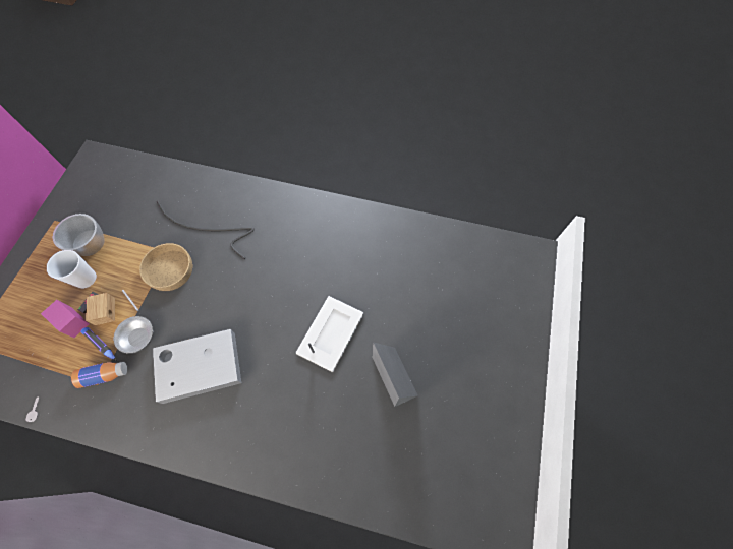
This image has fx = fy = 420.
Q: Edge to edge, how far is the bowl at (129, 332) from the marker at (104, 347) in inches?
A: ~0.8 inches
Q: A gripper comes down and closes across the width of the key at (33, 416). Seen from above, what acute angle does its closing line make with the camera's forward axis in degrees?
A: ~90°
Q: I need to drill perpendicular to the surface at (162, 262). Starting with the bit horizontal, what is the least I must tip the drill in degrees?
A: ~90°
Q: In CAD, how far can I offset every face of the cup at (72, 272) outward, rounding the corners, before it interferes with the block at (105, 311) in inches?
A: ~1.8 inches
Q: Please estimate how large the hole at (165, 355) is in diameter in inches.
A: ~1.2 inches
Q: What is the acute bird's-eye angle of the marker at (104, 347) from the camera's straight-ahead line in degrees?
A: ~51°
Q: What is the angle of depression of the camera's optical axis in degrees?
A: ~66°
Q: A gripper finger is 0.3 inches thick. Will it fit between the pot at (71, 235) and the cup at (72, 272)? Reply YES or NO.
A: YES
